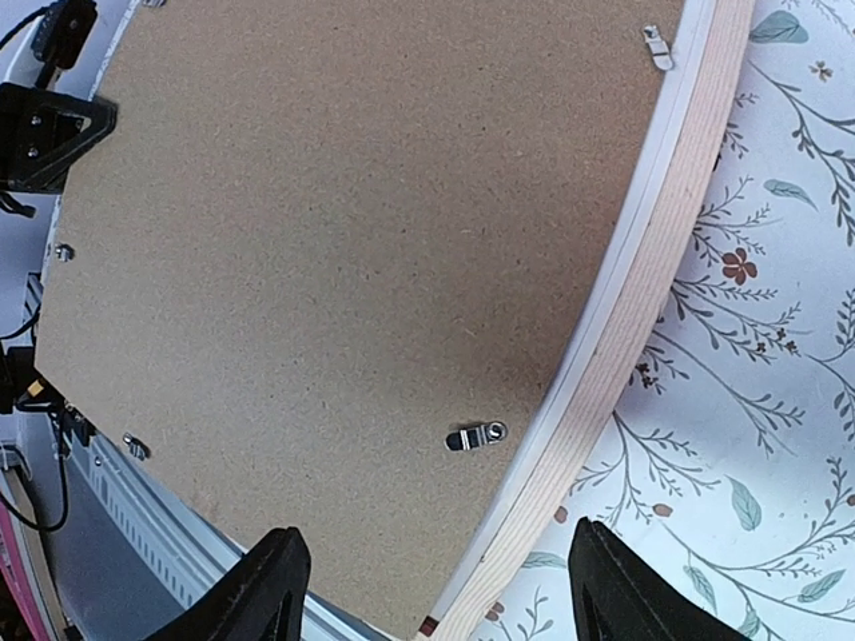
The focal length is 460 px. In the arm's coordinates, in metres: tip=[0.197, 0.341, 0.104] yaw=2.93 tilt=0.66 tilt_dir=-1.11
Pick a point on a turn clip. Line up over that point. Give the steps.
Turn clip: at (476, 436)
Where the gripper would land: (524, 466)
Gap right in the image ≈ -0.019 m
Gap up in the image ≈ 0.011 m
Image right, in the arm's axes = (cos(yaw), sin(yaw)) = (cos(2.93), sin(2.93)) = (-0.978, 0.210)
Image up, in the arm's axes = (-sin(yaw), cos(yaw)) = (-0.210, -0.978)
Move = gap right × image right + gap up × image up = -0.019 × (-0.978, 0.210) + 0.011 × (-0.210, -0.978) = (0.016, -0.015) m
Target = tip + move = (0.197, 0.341) + (0.016, -0.015) = (0.213, 0.326) m
Length of the move = √(0.016² + (-0.015)²) = 0.022 m
Lined up before the move (within 0.02 m)? 0.022 ≥ 0.02, so no
